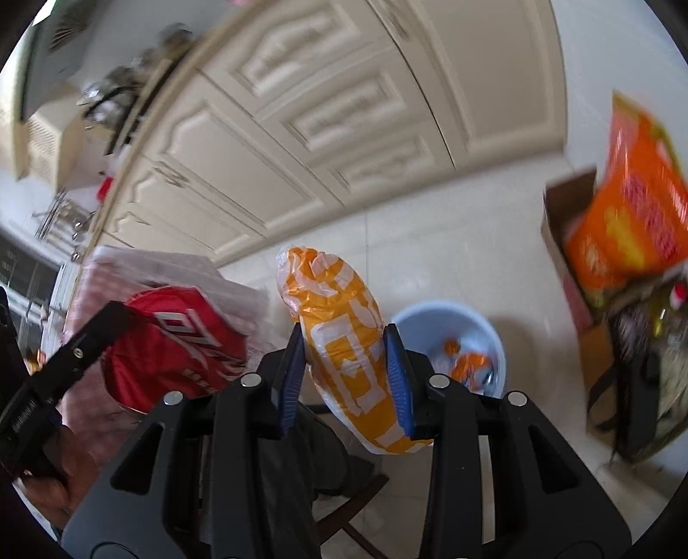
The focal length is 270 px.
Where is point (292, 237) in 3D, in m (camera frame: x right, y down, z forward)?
(-0.233, -0.122, 1.141)

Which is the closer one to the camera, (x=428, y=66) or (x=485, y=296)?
(x=428, y=66)

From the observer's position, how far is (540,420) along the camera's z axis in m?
0.052

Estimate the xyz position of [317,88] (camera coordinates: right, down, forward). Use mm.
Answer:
(-67, -420, 528)

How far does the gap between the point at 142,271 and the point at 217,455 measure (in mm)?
396

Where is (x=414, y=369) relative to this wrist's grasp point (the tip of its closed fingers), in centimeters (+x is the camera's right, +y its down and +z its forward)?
(2.4, 0.1, -4.0)

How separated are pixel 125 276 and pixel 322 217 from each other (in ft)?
2.545

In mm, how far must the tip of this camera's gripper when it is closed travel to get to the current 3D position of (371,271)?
745

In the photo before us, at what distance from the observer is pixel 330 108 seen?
58.0cm

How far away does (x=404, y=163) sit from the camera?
0.744 metres

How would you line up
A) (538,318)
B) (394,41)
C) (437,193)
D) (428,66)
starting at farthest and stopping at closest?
1. (437,193)
2. (538,318)
3. (428,66)
4. (394,41)

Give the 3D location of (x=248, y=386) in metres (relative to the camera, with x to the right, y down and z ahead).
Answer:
(-0.032, 0.040, 0.076)

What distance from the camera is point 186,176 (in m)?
0.766

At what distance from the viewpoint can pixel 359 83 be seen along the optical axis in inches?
20.22

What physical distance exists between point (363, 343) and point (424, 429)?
50 millimetres

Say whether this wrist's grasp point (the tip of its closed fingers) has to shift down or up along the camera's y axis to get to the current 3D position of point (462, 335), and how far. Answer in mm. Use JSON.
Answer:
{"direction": "down", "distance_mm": 129}

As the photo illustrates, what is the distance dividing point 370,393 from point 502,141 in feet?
2.618

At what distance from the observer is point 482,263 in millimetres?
677

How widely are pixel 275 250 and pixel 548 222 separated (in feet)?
3.468

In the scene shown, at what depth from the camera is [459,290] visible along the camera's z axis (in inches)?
27.05

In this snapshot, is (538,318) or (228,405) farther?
(538,318)

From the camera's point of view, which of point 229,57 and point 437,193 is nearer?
point 229,57

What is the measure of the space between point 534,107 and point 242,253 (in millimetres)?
1341

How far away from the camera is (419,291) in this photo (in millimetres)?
752

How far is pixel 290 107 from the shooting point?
1.884 feet

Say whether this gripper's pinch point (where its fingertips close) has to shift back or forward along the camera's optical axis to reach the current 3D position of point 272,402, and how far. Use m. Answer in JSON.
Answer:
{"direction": "back", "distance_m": 0.056}

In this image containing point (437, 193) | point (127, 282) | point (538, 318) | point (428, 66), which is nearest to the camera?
point (127, 282)
